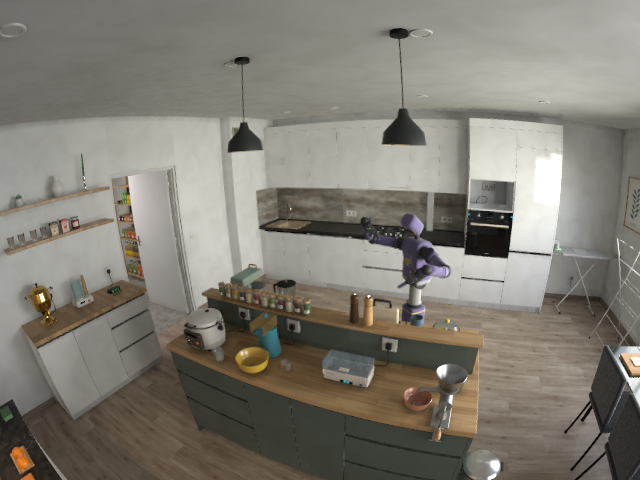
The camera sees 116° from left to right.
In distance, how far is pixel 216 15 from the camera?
38.03 inches

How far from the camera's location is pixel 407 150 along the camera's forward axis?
13.200 ft

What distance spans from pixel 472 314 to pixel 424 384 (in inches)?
107.24

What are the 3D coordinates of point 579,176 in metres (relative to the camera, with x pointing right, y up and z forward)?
(3.634, 0.889, 3.307)

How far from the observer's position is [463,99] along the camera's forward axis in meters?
2.905

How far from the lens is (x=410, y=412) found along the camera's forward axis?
1293 millimetres

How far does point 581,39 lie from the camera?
2.827 feet

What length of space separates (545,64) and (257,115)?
377.6 cm

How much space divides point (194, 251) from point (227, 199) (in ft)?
3.070

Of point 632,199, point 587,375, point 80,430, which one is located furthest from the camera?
point 632,199

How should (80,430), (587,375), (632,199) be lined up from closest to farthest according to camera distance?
(80,430)
(587,375)
(632,199)

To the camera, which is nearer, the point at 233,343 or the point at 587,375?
the point at 233,343

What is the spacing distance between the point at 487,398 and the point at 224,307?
2377 millimetres

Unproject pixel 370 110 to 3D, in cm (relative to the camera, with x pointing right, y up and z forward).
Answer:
(71.8, 184.2, 419.3)

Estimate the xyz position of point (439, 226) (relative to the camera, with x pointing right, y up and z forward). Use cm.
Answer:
(175.1, 19.8, 439.5)

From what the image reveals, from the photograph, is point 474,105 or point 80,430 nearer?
point 80,430

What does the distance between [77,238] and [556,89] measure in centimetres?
445.3

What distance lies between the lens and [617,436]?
97.6cm

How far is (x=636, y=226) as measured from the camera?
259.8 cm

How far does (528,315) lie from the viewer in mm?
3532

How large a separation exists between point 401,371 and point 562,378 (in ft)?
7.230

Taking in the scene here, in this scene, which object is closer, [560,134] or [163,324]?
[560,134]

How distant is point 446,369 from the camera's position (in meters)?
1.215
